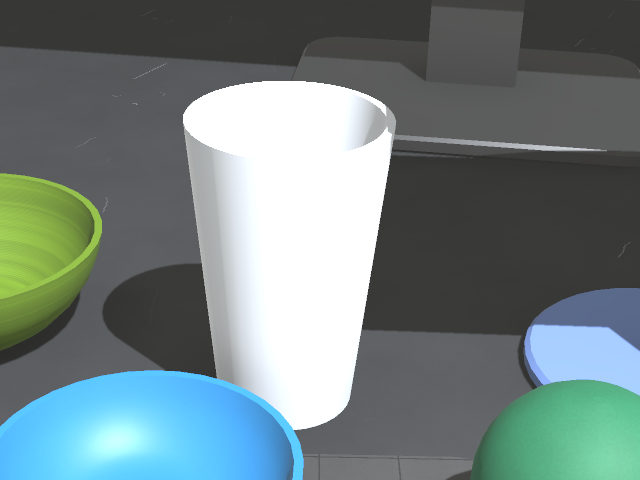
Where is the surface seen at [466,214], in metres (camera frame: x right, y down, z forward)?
(0.073, -0.013, 0.581)

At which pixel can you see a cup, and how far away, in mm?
[288,234], 374 mm

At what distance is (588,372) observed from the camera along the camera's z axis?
446mm

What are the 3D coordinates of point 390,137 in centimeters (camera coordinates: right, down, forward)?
(2.3, -3.4, 38.0)

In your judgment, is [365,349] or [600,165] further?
[600,165]

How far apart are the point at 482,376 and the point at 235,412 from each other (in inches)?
4.37

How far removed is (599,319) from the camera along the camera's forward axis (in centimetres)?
48.0

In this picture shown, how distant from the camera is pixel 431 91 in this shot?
0.704m

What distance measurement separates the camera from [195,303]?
497 millimetres

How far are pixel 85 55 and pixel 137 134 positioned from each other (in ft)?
0.465

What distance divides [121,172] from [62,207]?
0.382 ft

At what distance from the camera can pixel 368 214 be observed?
386mm

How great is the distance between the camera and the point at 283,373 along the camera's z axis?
15.99 inches

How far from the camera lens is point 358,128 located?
1.360 feet

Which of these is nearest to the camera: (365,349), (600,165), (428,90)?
(365,349)

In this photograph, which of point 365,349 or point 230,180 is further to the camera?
point 365,349

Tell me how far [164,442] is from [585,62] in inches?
18.35

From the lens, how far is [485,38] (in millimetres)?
702
